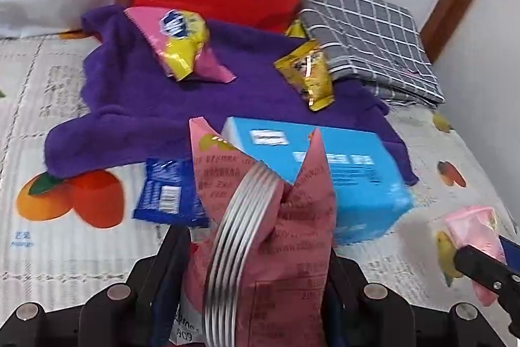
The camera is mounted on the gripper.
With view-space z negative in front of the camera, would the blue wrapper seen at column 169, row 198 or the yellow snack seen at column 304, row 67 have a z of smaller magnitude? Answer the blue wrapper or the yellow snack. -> the blue wrapper
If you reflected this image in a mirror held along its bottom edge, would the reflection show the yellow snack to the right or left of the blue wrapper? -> right
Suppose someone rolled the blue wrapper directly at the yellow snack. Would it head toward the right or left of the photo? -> right
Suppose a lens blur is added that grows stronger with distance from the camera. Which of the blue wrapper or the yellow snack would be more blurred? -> the yellow snack
